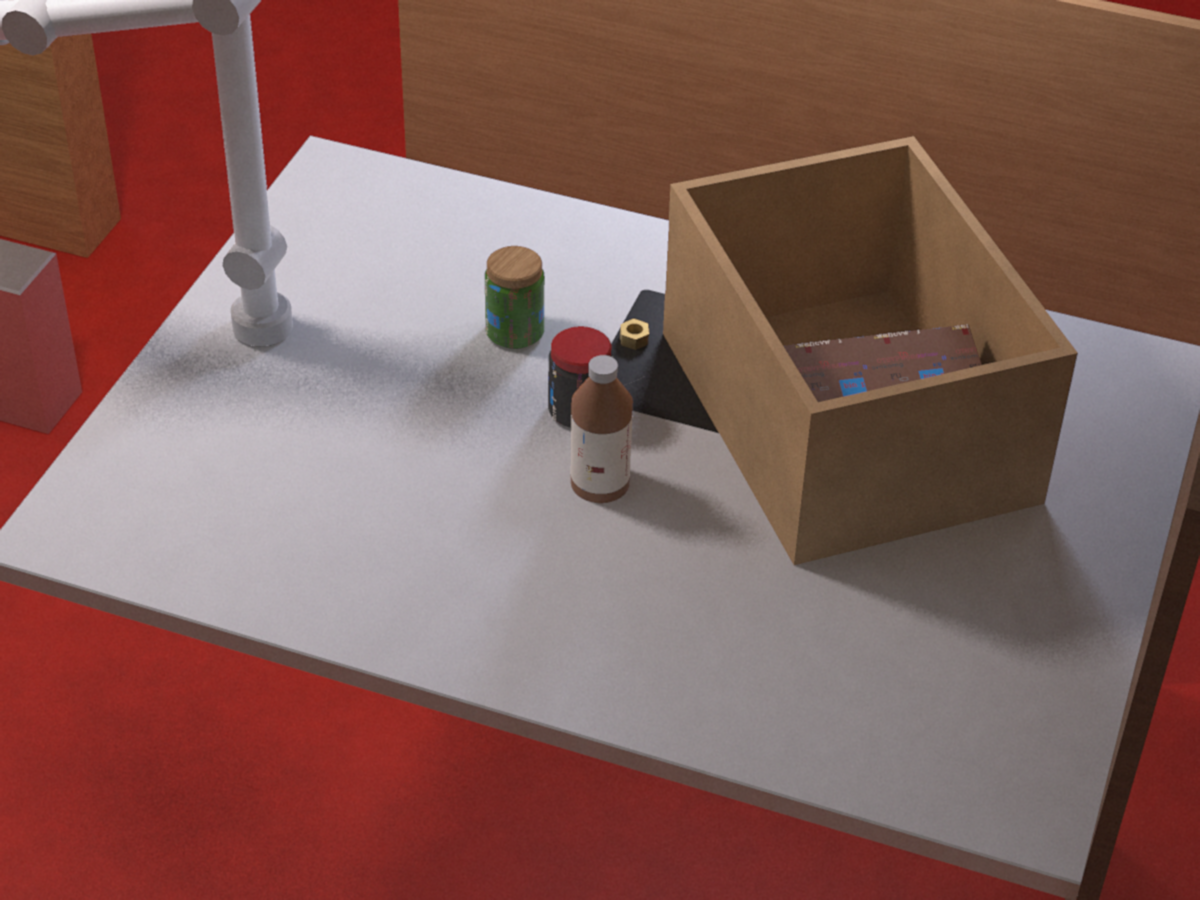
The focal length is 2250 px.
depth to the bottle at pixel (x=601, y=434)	2.39 m
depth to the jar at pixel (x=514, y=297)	2.59 m
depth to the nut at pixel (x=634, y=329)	2.67 m
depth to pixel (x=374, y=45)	4.80 m
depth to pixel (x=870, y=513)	2.39 m
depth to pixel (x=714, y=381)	2.52 m
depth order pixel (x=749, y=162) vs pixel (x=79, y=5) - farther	Pixel (x=749, y=162)
